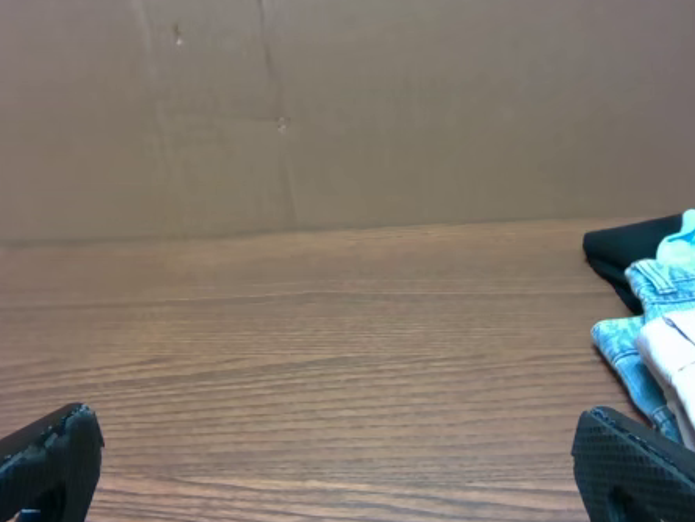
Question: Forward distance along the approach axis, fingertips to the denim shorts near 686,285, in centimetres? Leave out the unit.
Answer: 25.2

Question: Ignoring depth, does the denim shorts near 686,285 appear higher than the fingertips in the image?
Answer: yes

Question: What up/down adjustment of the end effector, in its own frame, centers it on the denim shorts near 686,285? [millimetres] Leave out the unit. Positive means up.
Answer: -107

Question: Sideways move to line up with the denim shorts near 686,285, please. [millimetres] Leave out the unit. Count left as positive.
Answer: -254

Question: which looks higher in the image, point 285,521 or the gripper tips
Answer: the gripper tips

